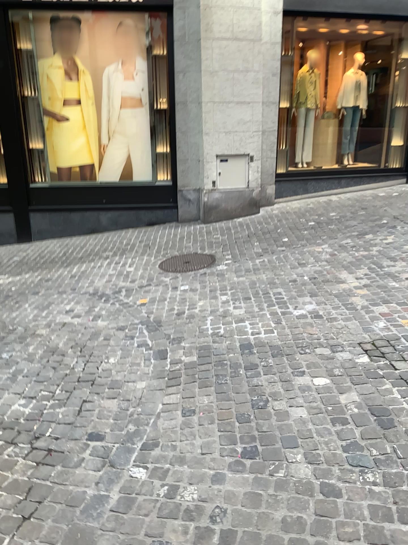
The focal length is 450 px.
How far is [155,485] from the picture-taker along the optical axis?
2.03m

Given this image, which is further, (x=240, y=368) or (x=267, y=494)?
(x=240, y=368)

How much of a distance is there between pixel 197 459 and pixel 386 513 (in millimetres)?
844

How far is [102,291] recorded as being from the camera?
4742 mm

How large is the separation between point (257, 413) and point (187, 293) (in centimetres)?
212

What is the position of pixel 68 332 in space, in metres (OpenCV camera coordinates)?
(-1.11, 0.54, 3.72)

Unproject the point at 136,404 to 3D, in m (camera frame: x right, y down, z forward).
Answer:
(-0.40, 0.81, 2.66)

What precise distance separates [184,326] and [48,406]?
4.50 ft

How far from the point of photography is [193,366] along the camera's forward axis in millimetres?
3078

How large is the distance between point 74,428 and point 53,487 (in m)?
0.44

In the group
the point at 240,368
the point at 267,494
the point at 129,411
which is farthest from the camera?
the point at 240,368

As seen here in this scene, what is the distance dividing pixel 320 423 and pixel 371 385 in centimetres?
49

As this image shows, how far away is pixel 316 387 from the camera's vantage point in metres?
2.66

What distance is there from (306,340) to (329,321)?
377 mm

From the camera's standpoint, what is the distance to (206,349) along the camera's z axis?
10.8 ft

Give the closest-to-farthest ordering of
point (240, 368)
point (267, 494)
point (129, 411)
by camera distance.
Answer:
point (267, 494), point (129, 411), point (240, 368)

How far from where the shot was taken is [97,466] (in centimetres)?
216

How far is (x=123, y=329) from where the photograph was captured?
3.75 meters

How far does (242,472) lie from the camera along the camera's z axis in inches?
81.3

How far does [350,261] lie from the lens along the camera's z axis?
486 centimetres

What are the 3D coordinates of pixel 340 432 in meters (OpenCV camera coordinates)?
(0.69, 0.83, 2.27)
